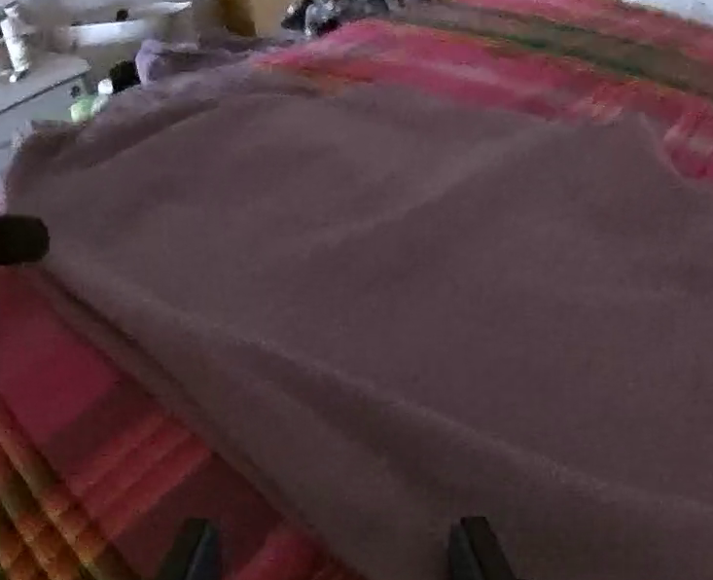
Query: From where the camera is, is point column 335, row 492 the more distant one compared to point column 552, row 277?
Result: No
Query: Measure the straight-line distance from point column 665, row 490 to point column 611, row 322. [m] Roughly is fine.
Result: Approx. 0.06 m
Query: What is the true 3D distance from point column 285, row 284 to point column 552, row 277? [m] Roughly is fine.
Result: Approx. 0.09 m
Query: Distance of point column 258, row 433 from the lens? [m] Roughly is fine.
Result: Approx. 0.16 m
Query: Need depth of point column 250, row 518 from the camera. [m] Roughly is fine.
Result: Approx. 0.14 m
